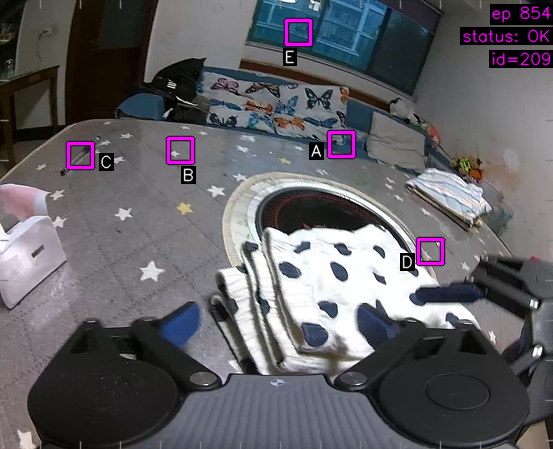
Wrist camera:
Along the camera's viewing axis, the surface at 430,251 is 38.1 cm out.
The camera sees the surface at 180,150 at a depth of 41.9 cm.
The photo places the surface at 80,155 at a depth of 32.9 cm.
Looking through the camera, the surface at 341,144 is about 195.2 cm away.
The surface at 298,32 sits 207.5 cm from the camera.
